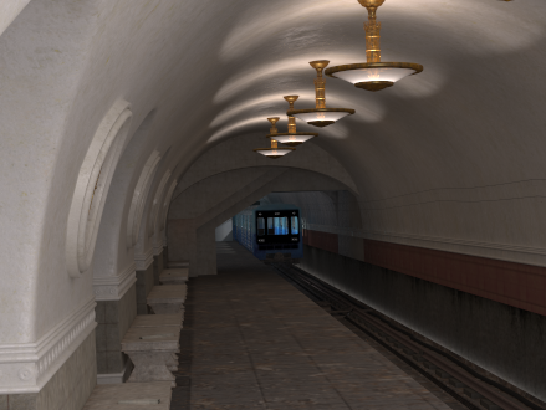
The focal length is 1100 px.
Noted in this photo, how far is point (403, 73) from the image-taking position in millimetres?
11087

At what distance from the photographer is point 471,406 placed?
52.2 ft

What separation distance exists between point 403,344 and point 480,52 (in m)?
10.5

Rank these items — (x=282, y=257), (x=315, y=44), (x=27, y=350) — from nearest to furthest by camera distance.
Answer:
(x=27, y=350), (x=315, y=44), (x=282, y=257)

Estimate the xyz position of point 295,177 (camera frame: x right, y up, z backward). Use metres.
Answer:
(0.67, 0.83, -32.98)

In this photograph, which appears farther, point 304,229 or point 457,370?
point 304,229

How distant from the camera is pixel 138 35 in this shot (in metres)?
6.40

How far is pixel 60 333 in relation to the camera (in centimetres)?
673

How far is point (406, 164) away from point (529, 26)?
37.9 feet

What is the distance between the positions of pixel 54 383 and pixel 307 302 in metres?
15.6

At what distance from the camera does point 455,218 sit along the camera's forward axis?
65.4 ft

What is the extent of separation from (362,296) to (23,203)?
90.2ft

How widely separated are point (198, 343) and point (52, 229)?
973 centimetres

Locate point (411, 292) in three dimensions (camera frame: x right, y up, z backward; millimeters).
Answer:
(3166, -2011, -25160)

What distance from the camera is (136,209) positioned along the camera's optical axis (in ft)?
42.2

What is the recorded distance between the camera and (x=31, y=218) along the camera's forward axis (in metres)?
5.69

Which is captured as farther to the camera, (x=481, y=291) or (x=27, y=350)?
(x=481, y=291)

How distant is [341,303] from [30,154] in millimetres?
26600

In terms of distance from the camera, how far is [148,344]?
1182 centimetres

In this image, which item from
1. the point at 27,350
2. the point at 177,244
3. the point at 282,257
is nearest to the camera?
the point at 27,350

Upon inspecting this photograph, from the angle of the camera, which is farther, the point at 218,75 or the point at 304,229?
the point at 304,229

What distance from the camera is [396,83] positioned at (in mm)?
16950

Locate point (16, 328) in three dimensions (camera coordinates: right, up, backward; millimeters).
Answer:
(-1328, -643, -5739)
